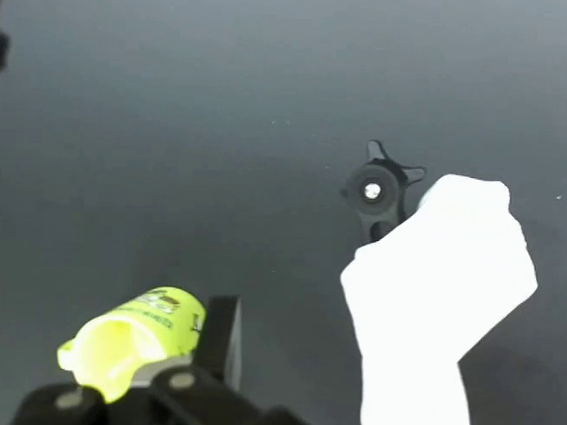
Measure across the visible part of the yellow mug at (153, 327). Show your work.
Actual size: about 12.4 cm
Edges: (75, 377), (197, 300)
Size in the image = sqrt((197 - 75)^2 + (377 - 300)^2) = 144 px
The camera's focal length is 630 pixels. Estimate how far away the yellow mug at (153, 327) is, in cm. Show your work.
Distance = focal length * actual size / size in the image = 630 * 12.4 / 144 = 54.2 cm
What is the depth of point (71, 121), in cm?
58.9
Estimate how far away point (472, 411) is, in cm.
54.9
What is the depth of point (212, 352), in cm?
12.8
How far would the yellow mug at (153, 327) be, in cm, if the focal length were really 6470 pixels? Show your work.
Distance = focal length * actual size / size in the image = 6470 * 12.4 / 144 = 557.1 cm
